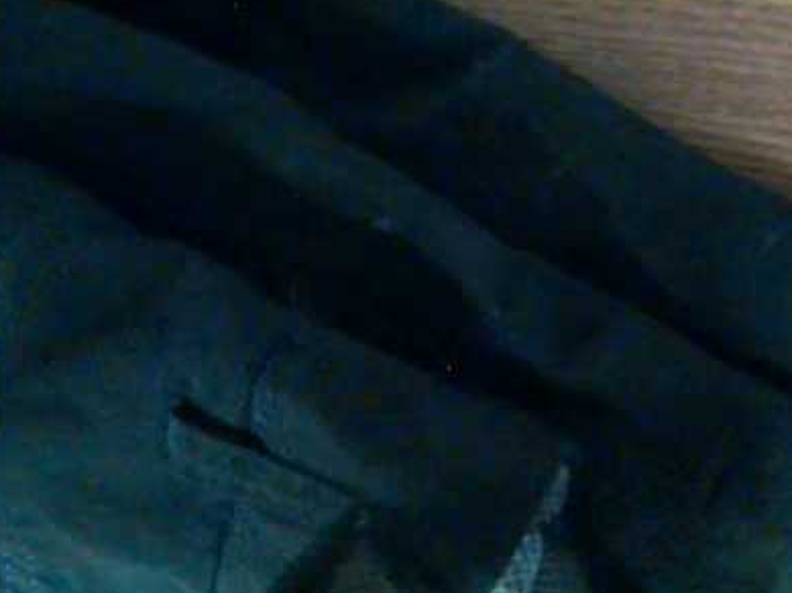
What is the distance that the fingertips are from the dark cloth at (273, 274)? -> around 7.0 cm
